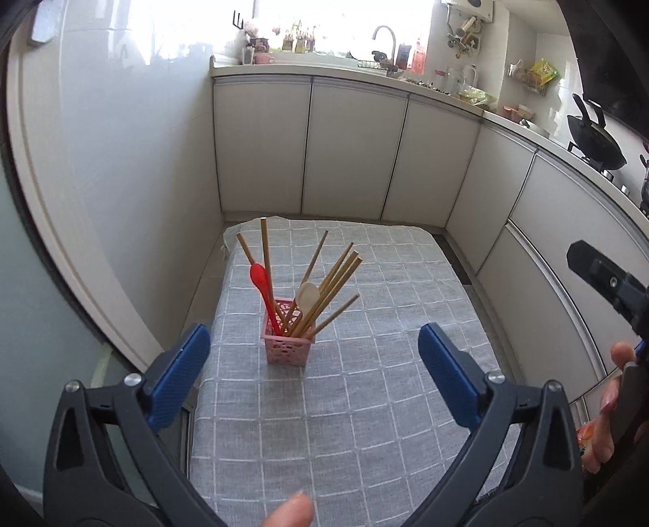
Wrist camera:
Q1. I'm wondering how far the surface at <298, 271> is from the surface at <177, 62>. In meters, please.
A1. ~0.685 m.

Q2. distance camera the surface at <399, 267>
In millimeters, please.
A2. ~608 mm.

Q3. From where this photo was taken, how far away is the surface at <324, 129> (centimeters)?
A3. ~89.8 cm.

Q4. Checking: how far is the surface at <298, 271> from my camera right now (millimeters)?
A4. ~572 mm.

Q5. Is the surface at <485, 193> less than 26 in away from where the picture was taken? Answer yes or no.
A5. No.

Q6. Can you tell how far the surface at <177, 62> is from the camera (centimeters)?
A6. ~47.6 cm.

